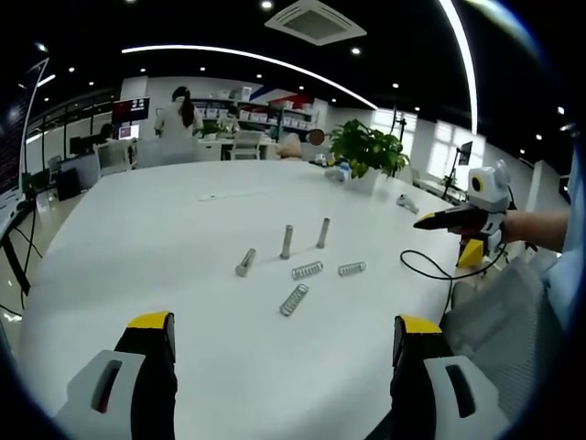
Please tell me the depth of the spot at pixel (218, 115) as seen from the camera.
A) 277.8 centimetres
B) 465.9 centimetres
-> B
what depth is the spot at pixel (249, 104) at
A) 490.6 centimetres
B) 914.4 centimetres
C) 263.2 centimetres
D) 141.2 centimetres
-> A
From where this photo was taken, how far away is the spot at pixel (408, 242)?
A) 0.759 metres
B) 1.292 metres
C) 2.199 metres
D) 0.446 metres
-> D
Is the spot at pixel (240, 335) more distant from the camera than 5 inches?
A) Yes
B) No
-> A
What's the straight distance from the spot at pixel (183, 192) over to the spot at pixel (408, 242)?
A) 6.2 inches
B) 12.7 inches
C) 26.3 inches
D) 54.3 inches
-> C
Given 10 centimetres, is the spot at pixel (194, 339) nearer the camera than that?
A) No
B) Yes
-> A
